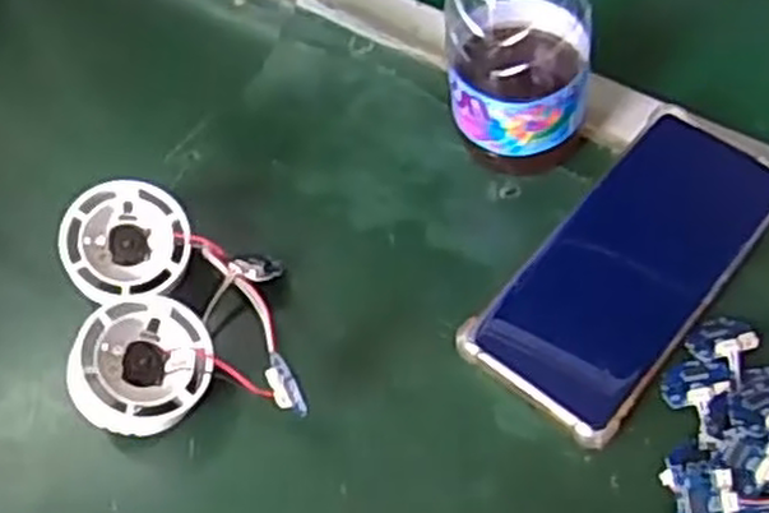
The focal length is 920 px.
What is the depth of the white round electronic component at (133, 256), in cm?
40.8
